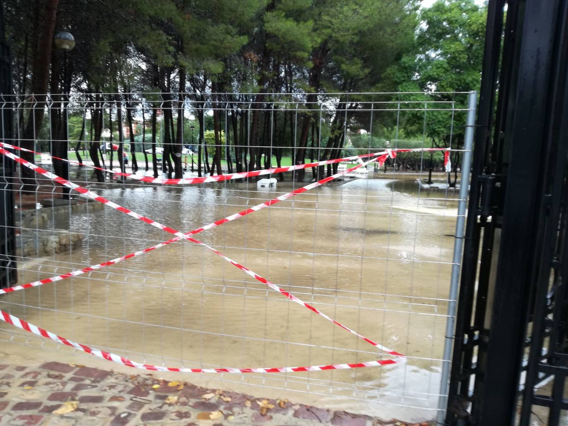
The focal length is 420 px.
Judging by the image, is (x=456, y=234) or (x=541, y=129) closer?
(x=541, y=129)

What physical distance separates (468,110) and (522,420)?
1.77m

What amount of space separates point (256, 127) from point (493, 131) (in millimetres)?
16208

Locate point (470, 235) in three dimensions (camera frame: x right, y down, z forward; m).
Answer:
(1.13, 0.14, 2.54)

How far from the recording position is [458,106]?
58.5 ft

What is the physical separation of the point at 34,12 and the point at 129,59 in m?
5.98

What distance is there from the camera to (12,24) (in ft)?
41.5

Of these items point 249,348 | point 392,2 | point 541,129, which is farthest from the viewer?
point 392,2

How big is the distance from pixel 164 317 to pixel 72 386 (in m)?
1.69

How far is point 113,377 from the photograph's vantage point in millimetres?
3336

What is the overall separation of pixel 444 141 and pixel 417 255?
179 inches

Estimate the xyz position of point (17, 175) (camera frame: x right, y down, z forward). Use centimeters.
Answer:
(-388, -55, 612)

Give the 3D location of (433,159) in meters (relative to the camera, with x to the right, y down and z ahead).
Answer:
(1.41, -0.51, 3.98)

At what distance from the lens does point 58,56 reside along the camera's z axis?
42.6 feet

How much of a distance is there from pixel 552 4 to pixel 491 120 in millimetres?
655

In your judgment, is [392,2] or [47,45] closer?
[47,45]

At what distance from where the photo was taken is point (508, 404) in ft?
7.88

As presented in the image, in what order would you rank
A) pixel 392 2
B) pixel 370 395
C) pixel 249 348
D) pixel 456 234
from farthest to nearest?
pixel 392 2 > pixel 249 348 > pixel 370 395 > pixel 456 234

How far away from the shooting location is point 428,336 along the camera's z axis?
4.57m

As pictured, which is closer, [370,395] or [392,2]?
[370,395]

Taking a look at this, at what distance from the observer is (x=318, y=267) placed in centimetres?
733

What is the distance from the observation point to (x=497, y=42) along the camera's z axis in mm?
2455

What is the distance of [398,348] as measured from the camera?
14.0 ft
